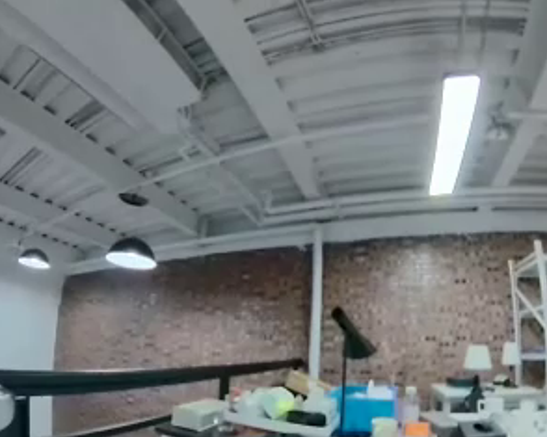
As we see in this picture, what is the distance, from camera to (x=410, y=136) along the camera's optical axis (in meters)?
2.490

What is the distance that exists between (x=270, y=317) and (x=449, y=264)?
2.125 metres

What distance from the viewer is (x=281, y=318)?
313.8cm

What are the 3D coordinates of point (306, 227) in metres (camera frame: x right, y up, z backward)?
(0.387, -0.103, -3.365)

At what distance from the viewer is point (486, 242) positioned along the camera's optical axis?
8.605 feet

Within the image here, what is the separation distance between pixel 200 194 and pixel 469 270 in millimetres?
3315

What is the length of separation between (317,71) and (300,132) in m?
0.616

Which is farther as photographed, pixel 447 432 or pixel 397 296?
pixel 397 296

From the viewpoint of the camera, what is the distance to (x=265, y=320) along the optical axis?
10.532 feet

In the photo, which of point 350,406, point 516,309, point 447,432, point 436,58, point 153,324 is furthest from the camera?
point 153,324

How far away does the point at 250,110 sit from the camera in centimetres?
241.6

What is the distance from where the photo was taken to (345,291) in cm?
299.4

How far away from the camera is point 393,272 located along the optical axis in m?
2.877

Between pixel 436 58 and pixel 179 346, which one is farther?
pixel 179 346

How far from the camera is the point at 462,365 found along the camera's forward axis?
2163 millimetres

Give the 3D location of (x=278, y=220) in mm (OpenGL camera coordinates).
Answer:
(54, -17, -3331)

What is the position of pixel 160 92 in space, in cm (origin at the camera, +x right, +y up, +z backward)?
(-74.0, 87.3, -184.4)

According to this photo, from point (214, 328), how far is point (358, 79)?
315.3 cm

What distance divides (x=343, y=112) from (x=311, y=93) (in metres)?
0.323

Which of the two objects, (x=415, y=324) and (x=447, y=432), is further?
(x=415, y=324)

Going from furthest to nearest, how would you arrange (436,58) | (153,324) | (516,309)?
(153,324), (516,309), (436,58)

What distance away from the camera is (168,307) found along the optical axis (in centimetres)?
388.1

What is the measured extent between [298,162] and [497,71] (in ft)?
5.743
